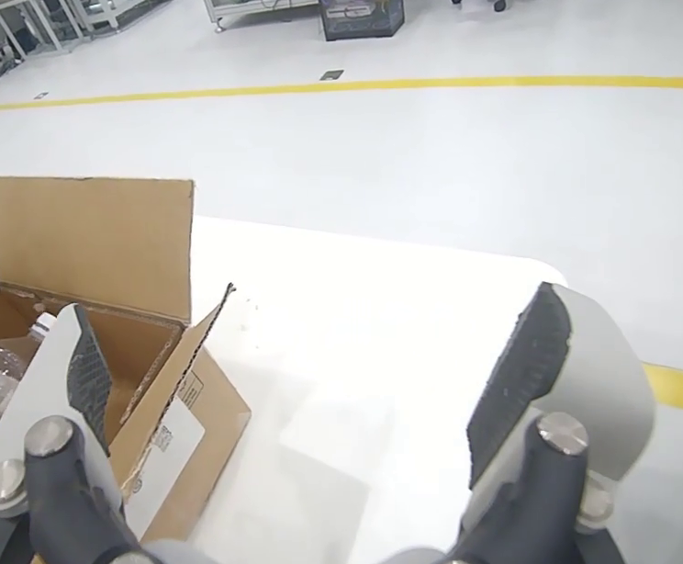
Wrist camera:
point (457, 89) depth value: 2.14 metres
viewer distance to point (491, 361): 0.47 metres
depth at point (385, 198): 1.69 metres
